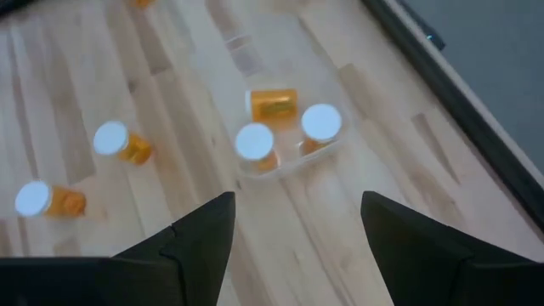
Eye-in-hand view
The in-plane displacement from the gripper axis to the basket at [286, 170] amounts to 0.6 cm to the right and 9.8 cm down.
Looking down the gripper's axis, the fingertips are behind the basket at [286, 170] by 25.1 cm.
